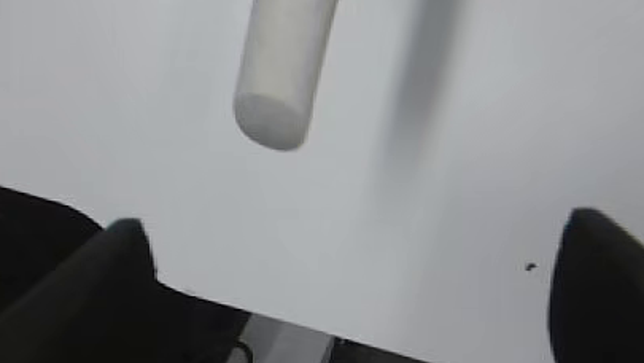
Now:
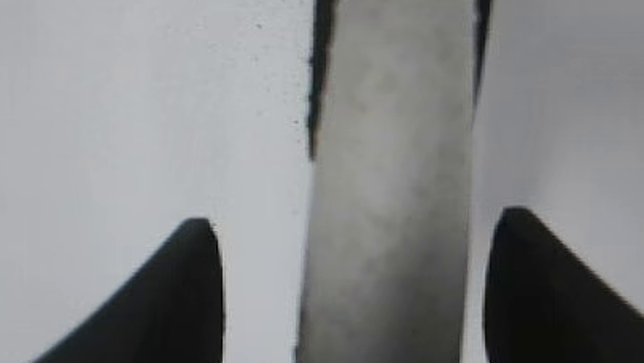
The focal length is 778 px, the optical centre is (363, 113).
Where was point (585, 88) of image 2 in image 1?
[483, 12]
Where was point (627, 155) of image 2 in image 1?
[507, 70]
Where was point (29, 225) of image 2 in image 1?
[66, 49]
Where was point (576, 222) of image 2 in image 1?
[466, 120]
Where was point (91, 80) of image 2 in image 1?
out of view
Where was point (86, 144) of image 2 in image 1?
out of view
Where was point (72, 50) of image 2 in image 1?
out of view
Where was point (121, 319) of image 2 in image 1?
on the gripper
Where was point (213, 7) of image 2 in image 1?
out of view
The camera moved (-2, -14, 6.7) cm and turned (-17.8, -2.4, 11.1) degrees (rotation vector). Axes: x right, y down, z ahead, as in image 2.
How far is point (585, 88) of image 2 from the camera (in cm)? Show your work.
Same point in image 1: (483, 12)
Lens distortion: small
Corrected for the turn = (483, 12) rotated by (17.8, 2.4, -11.1) degrees = (481, -281)
Disparity in y = -281 − 88 = -369 px
Pixels from centre = -281 − 113 = -394 px
Depth = (focal length × move down − pixels from centre × move ahead) ÷ disparity = (778 × (-14) − (-394) × 6.7) ÷ (-369) = (-10892 − (-2639.8)) ÷ (-369) = -8252.2 ÷ (-369) = 22.4 cm
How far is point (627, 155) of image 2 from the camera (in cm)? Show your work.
Same point in image 1: (507, 70)
Lens distortion: small
Corrected for the turn = (507, 70) rotated by (17.8, 2.4, -11.1) degrees = (516, -219)
Disparity in y = -219 − 155 = -374 px
Pixels from centre = -219 − 113 = -332 px
Depth = (focal length × move down − pixels from centre × move ahead) ÷ disparity = (778 × (-14) − (-332) × 6.7) ÷ (-374) = (-10892 − (-2224.4)) ÷ (-374) = -8667.6 ÷ (-374) = 23.2 cm
